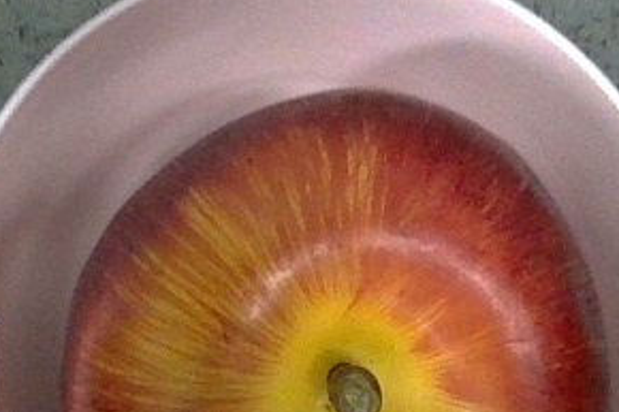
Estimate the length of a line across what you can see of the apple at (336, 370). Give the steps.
True span ~ 6.7 cm
Edges: (65, 370), (602, 370)
Apparent span = 602 - 65 = 537 px
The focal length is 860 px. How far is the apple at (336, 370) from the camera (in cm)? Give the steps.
Distance = focal length * true span / apparent span = 860 * 6.7 / 537 = 10.7 cm
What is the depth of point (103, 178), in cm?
15.5
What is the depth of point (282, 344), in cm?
9.9
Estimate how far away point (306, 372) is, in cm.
9.9
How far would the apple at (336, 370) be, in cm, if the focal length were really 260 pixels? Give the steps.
Distance = focal length * true span / apparent span = 260 * 6.7 / 537 = 3.2 cm
